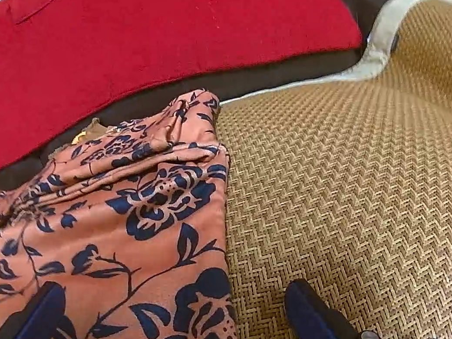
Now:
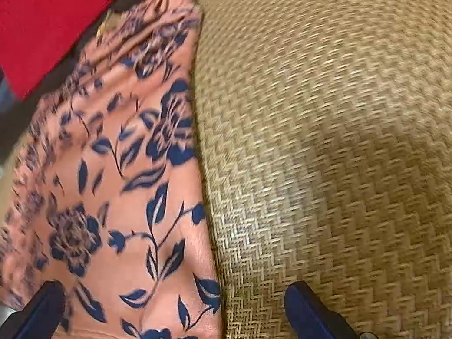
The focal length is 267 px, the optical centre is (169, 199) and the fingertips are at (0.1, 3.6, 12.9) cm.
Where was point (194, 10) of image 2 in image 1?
[219, 152]
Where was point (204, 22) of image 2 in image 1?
[230, 173]
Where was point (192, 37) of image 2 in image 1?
[222, 194]
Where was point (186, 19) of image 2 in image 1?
[212, 164]
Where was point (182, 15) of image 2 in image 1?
[204, 155]
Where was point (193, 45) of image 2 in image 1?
[223, 207]
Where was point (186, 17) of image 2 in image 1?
[208, 159]
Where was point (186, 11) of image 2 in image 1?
[210, 151]
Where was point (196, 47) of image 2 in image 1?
[225, 210]
